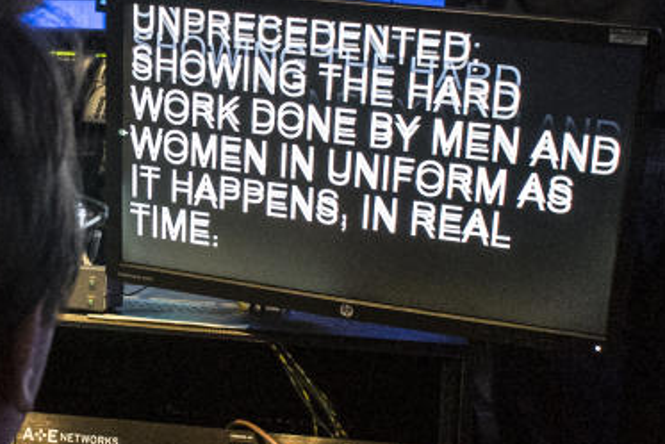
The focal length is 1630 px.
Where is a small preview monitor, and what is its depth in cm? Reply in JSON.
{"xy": [373, 159], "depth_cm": 152.6}
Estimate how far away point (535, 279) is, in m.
1.515
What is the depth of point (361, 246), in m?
1.561
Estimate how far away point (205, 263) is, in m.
1.623
